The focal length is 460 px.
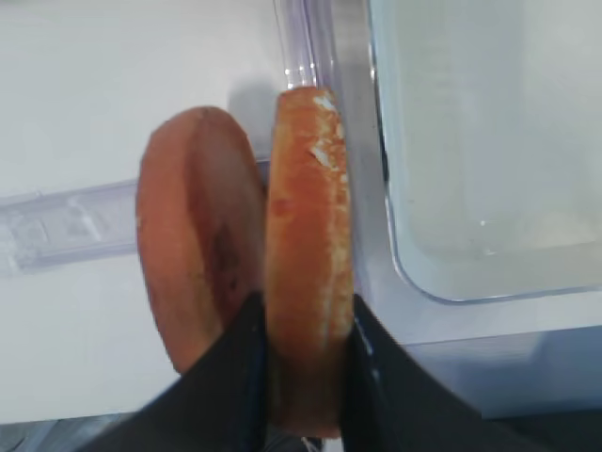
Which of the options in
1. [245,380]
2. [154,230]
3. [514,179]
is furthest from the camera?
[514,179]

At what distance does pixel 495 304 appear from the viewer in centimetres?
22.5

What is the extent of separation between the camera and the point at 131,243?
22.8 centimetres

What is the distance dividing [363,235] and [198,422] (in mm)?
160

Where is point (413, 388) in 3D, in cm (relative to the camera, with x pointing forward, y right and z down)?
(7.5, 1.8, 3.0)

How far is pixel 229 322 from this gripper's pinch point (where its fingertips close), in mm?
25

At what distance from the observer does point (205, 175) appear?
0.438 ft

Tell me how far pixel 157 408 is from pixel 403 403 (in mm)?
37

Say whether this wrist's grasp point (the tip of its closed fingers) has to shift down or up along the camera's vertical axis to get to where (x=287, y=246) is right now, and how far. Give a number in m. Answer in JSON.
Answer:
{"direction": "up", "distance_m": 0.020}

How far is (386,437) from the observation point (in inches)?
2.42

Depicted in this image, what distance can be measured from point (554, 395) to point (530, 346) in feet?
0.123

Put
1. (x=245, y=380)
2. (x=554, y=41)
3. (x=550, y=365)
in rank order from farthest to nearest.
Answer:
(x=550, y=365)
(x=554, y=41)
(x=245, y=380)

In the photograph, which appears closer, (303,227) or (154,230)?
(303,227)

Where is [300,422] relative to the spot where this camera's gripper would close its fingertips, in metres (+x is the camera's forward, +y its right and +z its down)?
(-0.026, -0.001, 0.017)

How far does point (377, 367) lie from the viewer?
0.267 feet

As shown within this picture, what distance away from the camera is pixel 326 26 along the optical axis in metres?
0.187

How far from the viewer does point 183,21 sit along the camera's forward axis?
0.630 ft

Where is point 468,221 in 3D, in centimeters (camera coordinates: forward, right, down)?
(21.2, 7.6, 0.8)

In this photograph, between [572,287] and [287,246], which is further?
[572,287]

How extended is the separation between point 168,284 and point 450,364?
0.597ft

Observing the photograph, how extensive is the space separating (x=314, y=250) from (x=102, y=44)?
0.527 ft

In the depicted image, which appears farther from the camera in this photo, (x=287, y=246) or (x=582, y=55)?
(x=582, y=55)

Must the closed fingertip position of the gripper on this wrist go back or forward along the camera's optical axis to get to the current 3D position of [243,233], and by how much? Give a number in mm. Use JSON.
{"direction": "forward", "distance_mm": 37}

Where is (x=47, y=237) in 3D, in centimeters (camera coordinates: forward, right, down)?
(23.1, -12.7, 1.6)

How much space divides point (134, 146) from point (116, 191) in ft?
0.082

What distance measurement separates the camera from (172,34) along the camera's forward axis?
0.637 feet

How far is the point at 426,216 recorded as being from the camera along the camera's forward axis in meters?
0.212
